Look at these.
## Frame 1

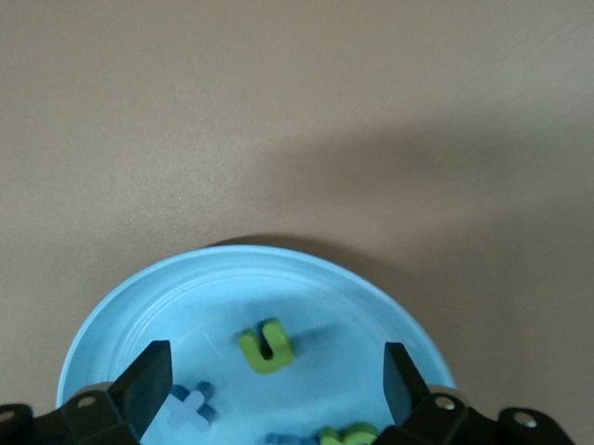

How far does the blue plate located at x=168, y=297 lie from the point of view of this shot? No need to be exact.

185 millimeters

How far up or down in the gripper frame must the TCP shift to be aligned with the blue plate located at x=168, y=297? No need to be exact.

up: 24 millimeters

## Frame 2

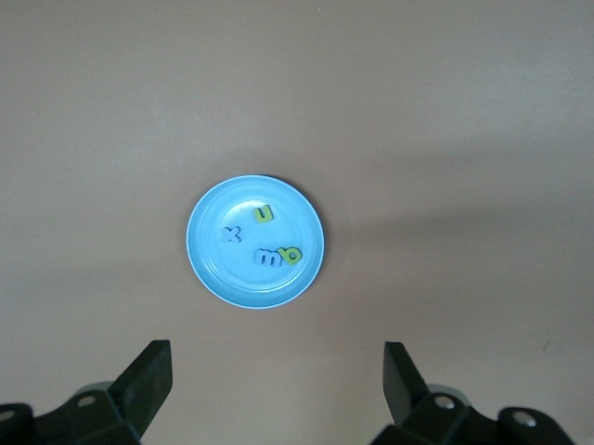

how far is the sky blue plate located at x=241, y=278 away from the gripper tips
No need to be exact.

396 millimeters

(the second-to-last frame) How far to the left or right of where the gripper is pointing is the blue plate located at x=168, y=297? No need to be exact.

left: 58 millimeters

